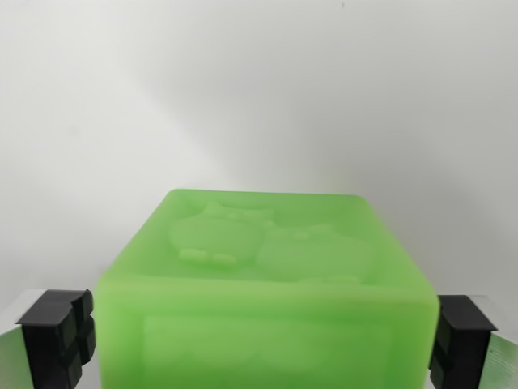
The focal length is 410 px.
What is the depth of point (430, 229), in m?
0.116
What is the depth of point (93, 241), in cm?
11.7
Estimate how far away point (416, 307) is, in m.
0.067
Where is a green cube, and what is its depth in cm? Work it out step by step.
Position in the image: (238, 291)
Edge pixels: (97, 289), (432, 289)
Size in the image = 432 − 97 = 335 px
Actual size ≈ 5.4 cm
Depth = focal length × actual size / size in the image = 410 × 5.4 / 335 = 6.6 cm
